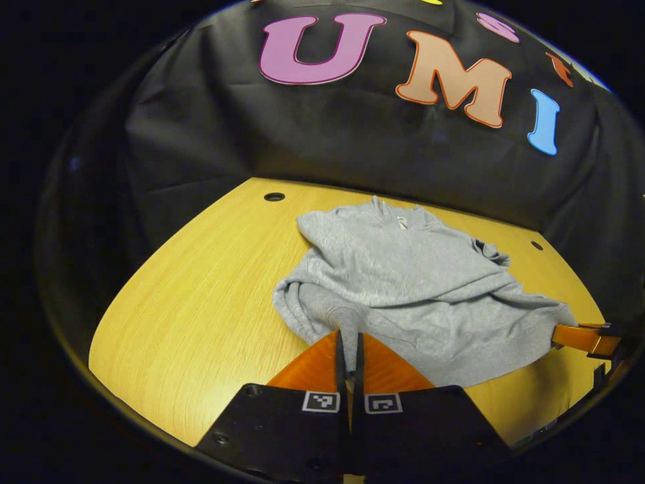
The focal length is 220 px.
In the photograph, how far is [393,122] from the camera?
43.1cm

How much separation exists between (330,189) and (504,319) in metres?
0.536

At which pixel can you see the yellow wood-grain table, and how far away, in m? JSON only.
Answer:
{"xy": [192, 316], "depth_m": 0.232}

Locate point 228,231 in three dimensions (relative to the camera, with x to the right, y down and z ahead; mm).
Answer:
(-187, -24, 396)

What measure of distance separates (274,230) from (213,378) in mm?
306

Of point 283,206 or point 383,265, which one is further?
point 283,206

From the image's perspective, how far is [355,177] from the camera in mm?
551

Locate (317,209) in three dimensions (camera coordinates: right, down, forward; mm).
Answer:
(-13, -85, 489)

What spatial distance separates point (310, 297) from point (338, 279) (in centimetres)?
7.6

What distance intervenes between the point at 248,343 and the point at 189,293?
128 millimetres

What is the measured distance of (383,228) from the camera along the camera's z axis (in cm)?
37.7

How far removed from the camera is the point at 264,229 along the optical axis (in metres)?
0.406

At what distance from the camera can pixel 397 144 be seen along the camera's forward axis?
468mm

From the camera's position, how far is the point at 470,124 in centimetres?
37.3

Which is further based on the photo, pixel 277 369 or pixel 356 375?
pixel 277 369

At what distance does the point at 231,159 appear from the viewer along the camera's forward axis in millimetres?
572

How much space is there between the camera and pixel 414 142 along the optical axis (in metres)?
0.452

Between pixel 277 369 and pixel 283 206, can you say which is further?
pixel 283 206
